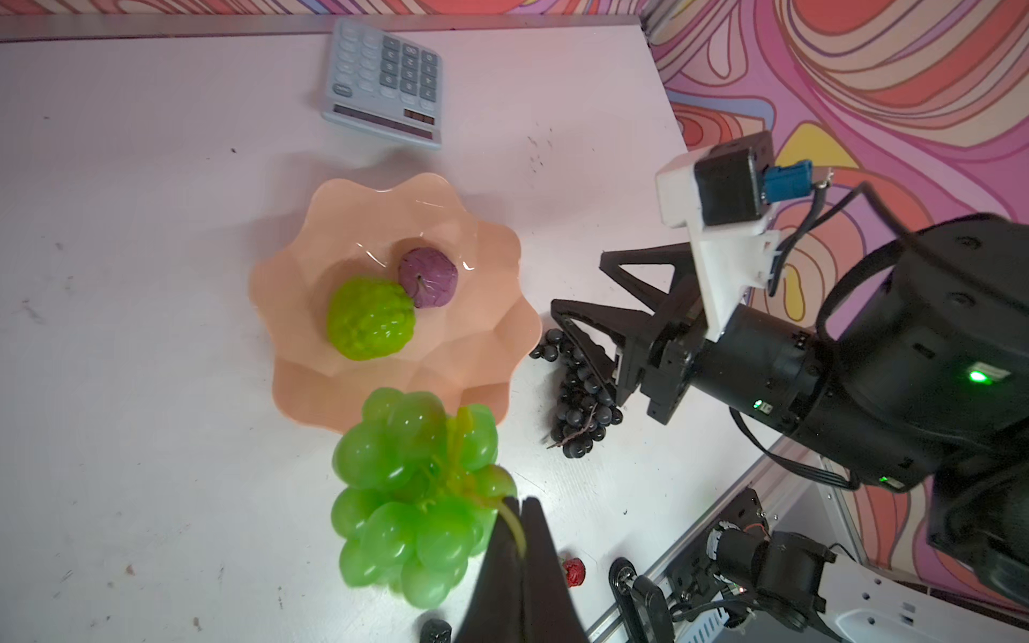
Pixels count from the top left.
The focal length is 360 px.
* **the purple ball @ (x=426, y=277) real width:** 6 centimeters.
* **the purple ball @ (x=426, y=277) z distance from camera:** 34 centimeters.
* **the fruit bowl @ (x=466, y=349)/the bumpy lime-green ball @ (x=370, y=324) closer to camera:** The bumpy lime-green ball.
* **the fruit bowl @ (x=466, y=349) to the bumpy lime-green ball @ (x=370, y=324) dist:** 12 centimeters.
